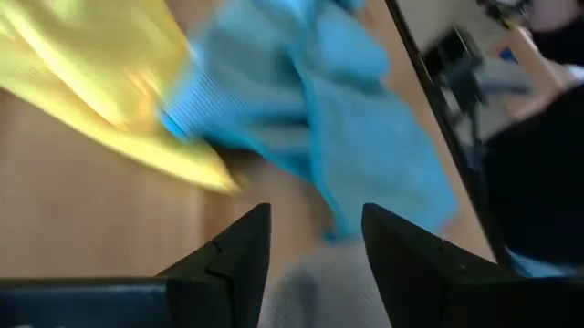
Q: If the gripper stays put, must the yellow towel near column 94, row 55 move to the right to align with it?
A: Yes.
Q: Toward which side of the frame must the yellow towel near column 94, row 55 be moved to get to the cloth near column 283, row 96? Say left or right.
A: Right.
Q: As seen in this image, should the gripper go up or down to move away from the yellow towel near column 94, row 55?
A: Down.
Q: Does forward motion of 6 centimetres put the gripper's fingertips on the far side of the point level with the cloth near column 283, row 96?
A: No.
